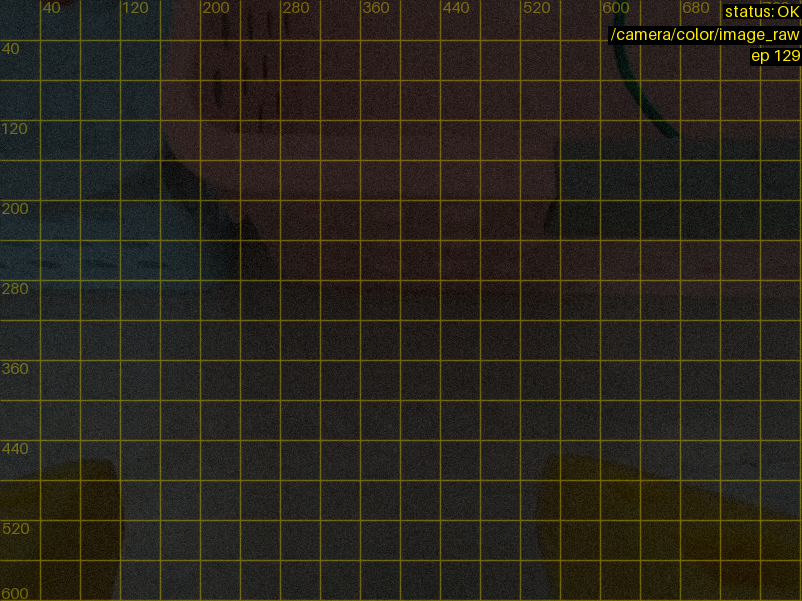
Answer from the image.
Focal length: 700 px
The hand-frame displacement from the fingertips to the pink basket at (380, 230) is 0.012 meters right, 0.008 meters up and 0.064 meters forward.
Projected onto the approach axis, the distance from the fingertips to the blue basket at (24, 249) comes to 0.080 meters.
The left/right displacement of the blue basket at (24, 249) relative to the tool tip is 0.073 meters left.
